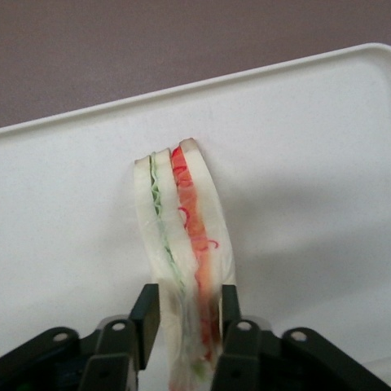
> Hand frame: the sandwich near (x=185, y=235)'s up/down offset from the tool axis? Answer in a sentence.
For the arm to point straight at the sandwich near (x=185, y=235), its up/down shift in the gripper's own frame is 2.9 centimetres up.
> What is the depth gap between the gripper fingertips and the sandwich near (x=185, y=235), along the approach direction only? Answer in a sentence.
For the fingertips to be even with the sandwich near (x=185, y=235), the arm must advance 2.2 centimetres.
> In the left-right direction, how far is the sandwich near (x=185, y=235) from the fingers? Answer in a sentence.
Compared with the fingertips, the sandwich near (x=185, y=235) sits off to the side by 0.5 centimetres left.
